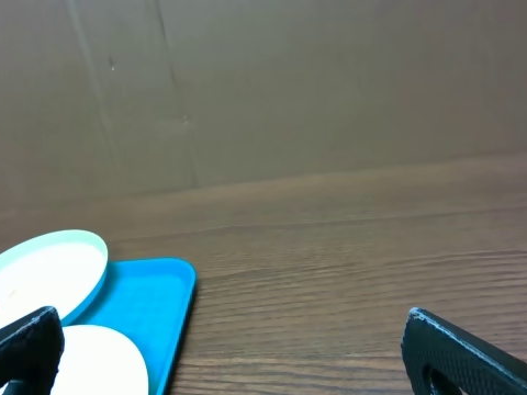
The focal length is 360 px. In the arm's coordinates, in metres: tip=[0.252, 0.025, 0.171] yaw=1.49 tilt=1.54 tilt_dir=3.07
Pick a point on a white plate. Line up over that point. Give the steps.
White plate: pixel (102, 360)
Going straight down, the gripper lands: below the image
Gap right in the image ≈ -0.146 m
Gap up in the image ≈ 0.145 m
Image right, in the arm's axes = (cos(yaw), sin(yaw)) = (cos(1.49), sin(1.49)) = (0.081, 0.997)
Image up, in the arm's axes = (-sin(yaw), cos(yaw)) = (-0.997, 0.081)
Move = gap right × image right + gap up × image up = -0.146 × (0.081, 0.997) + 0.145 × (-0.997, 0.081) = (-0.156, -0.134) m
New position = tip + move = (0.252, 0.025) + (-0.156, -0.134) = (0.096, -0.109) m
Length of the move = √((-0.156)² + (-0.134)²) = 0.206 m
Lined up before moving (within 0.02 m)? 0.206 ≥ 0.02, so no
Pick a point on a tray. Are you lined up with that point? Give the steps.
Tray: pixel (163, 302)
Going straight down, the gripper lands: below the image
Gap right in the image ≈ -0.108 m
Gap up in the image ≈ 0.223 m
Image right, in the arm's axes = (cos(yaw), sin(yaw)) = (cos(1.49), sin(1.49)) = (0.081, 0.997)
Image up, in the arm's axes = (-sin(yaw), cos(yaw)) = (-0.997, 0.081)
Move = gap right × image right + gap up × image up = -0.108 × (0.081, 0.997) + 0.223 × (-0.997, 0.081) = (-0.231, -0.090) m
New position = tip + move = (0.252, 0.025) + (-0.231, -0.090) = (0.021, -0.065) m
Length of the move = √((-0.231)² + (-0.090)²) = 0.248 m
Lined up (within 0.02 m)? 0.248 ≥ 0.02, so no
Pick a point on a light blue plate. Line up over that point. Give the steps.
Light blue plate: pixel (20, 288)
Going straight down, the gripper lands: below the image
Gap right in the image ≈ -0.299 m
Gap up in the image ≈ 0.272 m
Image right, in the arm's axes = (cos(yaw), sin(yaw)) = (cos(1.49), sin(1.49)) = (0.081, 0.997)
Image up, in the arm's axes = (-sin(yaw), cos(yaw)) = (-0.997, 0.081)
Move = gap right × image right + gap up × image up = -0.299 × (0.081, 0.997) + 0.272 × (-0.997, 0.081) = (-0.295, -0.276) m
New position = tip + move = (0.252, 0.025) + (-0.295, -0.276) = (-0.043, -0.251) m
Length of the move = √((-0.295)² + (-0.276)²) = 0.404 m
Lined up before moving (within 0.02 m)? 0.404 ≥ 0.02, so no
